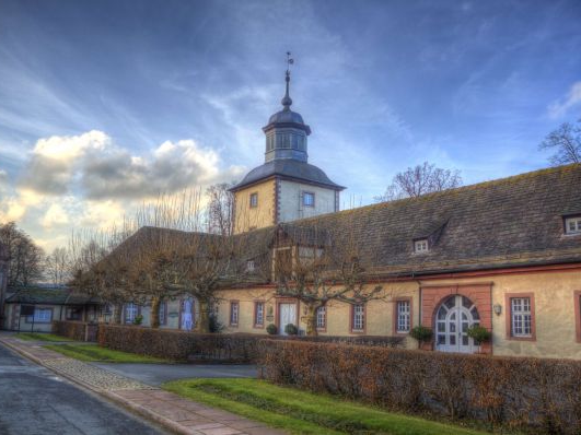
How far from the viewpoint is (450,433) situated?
8428 mm

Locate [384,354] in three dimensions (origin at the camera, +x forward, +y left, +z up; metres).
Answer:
(11.14, -1.84, -2.69)

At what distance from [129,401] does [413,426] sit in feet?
18.5

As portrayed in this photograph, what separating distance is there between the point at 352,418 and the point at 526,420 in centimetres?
271

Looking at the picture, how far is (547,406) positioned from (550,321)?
9.95 metres

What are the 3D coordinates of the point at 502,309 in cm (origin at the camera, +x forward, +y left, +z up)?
(1893, -708, -309)

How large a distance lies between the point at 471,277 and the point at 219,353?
9.61 meters

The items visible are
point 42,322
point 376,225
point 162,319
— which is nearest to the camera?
point 376,225

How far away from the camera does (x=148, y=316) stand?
43430mm

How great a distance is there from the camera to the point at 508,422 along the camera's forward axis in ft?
29.5

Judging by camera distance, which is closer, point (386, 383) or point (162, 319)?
point (386, 383)

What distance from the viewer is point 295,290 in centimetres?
2248

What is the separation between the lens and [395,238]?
24.7m

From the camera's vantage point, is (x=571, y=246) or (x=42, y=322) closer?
(x=571, y=246)

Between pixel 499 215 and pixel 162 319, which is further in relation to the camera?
pixel 162 319

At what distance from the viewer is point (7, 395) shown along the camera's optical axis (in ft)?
39.6

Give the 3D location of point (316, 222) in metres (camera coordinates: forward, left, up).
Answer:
(31.55, -1.46, -0.27)

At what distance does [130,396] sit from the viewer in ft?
39.2

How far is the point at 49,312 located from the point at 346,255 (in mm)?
37885

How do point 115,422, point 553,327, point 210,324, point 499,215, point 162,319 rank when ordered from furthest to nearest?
point 162,319 > point 210,324 > point 499,215 > point 553,327 > point 115,422

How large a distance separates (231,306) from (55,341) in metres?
9.85

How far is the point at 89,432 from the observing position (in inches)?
346

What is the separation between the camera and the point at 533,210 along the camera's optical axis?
20.3 m
